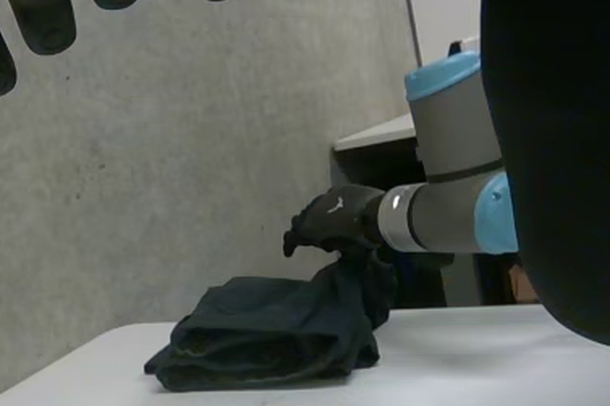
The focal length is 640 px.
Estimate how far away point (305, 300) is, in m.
0.630
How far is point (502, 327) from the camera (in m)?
0.644
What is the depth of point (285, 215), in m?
1.526
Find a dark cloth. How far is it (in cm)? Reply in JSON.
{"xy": [254, 330], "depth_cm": 59.8}
